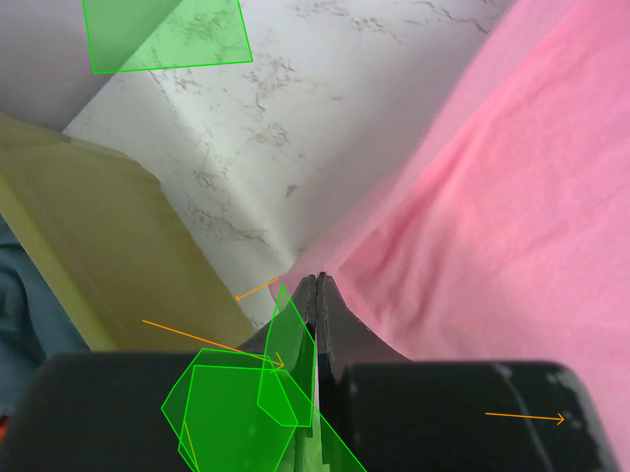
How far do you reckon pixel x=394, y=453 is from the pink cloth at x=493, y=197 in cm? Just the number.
27.3
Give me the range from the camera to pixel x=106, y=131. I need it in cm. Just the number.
32.1
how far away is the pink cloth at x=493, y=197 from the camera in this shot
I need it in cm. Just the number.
27.1
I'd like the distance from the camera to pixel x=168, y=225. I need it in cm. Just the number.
27.0
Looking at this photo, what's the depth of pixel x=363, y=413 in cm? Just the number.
3.1
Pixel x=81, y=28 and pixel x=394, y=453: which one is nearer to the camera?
pixel x=394, y=453
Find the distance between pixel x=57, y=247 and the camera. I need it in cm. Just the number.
14.9
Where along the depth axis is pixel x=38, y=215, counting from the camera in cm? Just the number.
15.1
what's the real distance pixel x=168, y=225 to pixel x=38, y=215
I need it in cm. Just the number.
12.0
